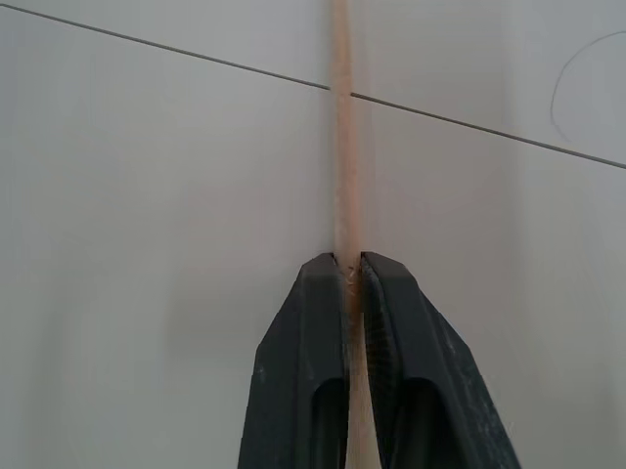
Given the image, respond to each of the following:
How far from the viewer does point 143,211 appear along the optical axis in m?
0.109

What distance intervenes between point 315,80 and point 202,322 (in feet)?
0.255

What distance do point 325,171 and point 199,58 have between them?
0.184 feet

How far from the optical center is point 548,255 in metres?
0.110

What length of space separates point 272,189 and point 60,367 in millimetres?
75

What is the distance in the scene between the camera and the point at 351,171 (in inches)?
4.24

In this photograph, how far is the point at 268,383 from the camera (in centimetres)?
6.1

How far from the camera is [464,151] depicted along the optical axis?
0.115m

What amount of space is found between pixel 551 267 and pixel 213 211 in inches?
3.82

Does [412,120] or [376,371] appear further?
[412,120]

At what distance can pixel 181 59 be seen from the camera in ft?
0.399

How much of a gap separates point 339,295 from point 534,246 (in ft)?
0.228

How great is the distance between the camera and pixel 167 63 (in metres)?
0.121

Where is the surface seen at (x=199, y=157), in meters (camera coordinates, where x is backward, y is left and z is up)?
(-0.112, 0.033, 0.023)

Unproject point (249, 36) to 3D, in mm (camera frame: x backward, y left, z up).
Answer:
(-122, 20, 63)

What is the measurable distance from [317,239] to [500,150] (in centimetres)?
6.3

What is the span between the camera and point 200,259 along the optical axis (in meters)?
0.106

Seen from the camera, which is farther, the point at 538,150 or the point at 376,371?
the point at 538,150

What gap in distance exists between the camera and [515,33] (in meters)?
0.122

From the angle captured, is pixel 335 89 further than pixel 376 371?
Yes

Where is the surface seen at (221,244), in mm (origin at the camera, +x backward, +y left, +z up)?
(-107, 25, -2)
